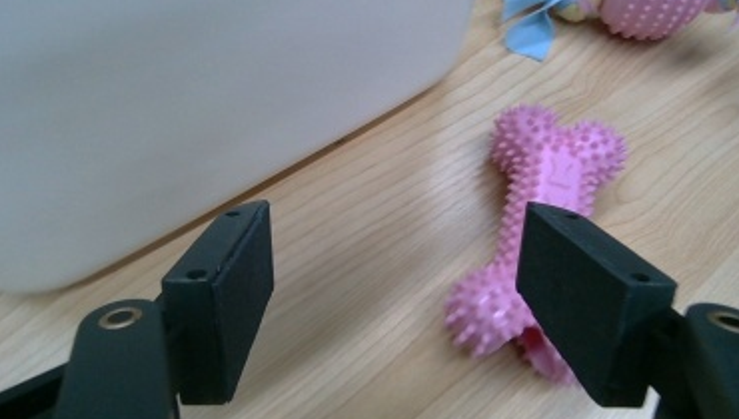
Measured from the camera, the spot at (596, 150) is 185 millimeters away.
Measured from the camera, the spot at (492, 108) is 236 millimeters away.
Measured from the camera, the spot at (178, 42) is 114 millimeters away.
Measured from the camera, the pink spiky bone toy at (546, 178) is 177 millimeters away.
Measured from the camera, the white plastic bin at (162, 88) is 122 millimeters away.
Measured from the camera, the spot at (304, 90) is 163 millimeters away.
